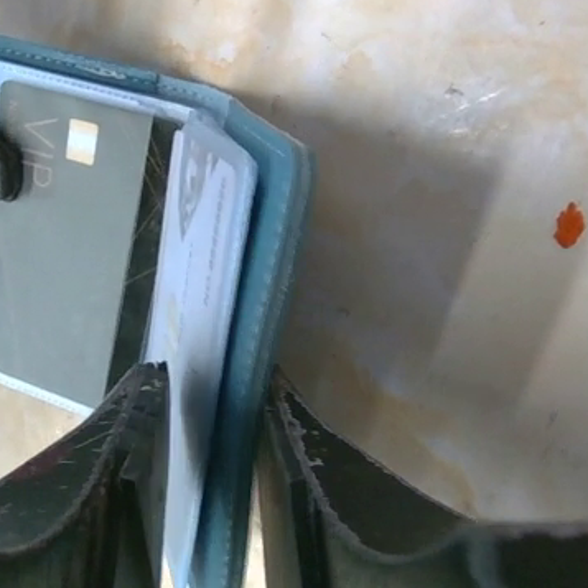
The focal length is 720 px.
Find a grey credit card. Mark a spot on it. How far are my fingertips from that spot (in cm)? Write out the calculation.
Where the fingertips would meet: pixel (208, 378), depth ≈ 14.9 cm
Grey credit card: pixel (74, 234), depth ≈ 19.6 cm
Forward = object depth − fingertip depth = 19.6 − 14.9 = 4.7 cm
Right of the fingertips ≈ -3.8 cm
Down from the fingertips ≈ -3.3 cm
Straight-line distance = √(forward² + right² + down²) = √(4.7² + (-3.8)² + (-3.3)²) = 6.9 cm
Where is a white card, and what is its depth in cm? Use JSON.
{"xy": [210, 163], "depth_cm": 13.8}
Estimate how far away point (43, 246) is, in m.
0.199
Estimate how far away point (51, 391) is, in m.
0.204
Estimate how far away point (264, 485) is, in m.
0.123
